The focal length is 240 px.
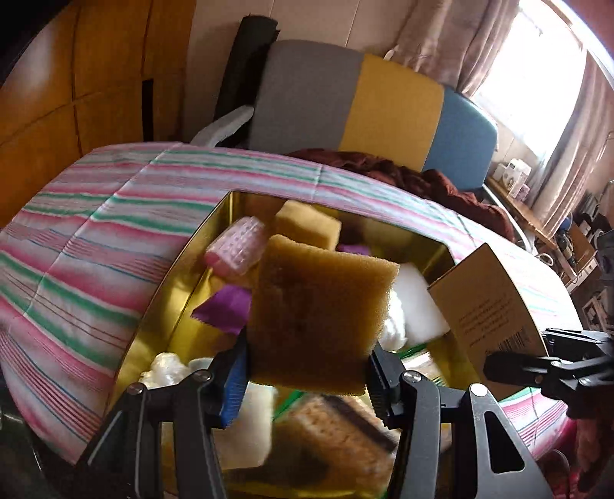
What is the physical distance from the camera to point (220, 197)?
0.312m

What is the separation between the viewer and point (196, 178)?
0.336 meters

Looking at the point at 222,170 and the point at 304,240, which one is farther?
the point at 222,170

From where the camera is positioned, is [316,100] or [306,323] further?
[316,100]

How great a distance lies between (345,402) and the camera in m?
0.137

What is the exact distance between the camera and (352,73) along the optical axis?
2.213ft

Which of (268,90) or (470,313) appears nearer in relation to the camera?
(470,313)

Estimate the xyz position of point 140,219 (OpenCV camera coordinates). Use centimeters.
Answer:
(-21.8, -6.4, 25.2)

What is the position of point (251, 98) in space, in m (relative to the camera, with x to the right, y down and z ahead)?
(-0.225, -0.720, 0.792)

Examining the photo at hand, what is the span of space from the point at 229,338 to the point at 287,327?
112 millimetres

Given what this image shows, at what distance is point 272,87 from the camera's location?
2.385 ft

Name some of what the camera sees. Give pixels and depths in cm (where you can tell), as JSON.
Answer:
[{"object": "gold box", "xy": [180, 276], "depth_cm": 17.3}, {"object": "striped bedspread", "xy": [77, 246]}, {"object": "pink roller", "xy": [238, 250], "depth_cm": 21.0}, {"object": "yellow sponge", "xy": [321, 315], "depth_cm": 9.1}]

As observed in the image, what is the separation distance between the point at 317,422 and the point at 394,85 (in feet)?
3.489

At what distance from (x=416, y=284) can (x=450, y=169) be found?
943 mm

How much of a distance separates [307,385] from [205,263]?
16.4 cm

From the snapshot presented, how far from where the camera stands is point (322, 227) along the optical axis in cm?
22.2

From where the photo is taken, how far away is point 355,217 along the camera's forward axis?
0.862ft

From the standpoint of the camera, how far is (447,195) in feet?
2.209
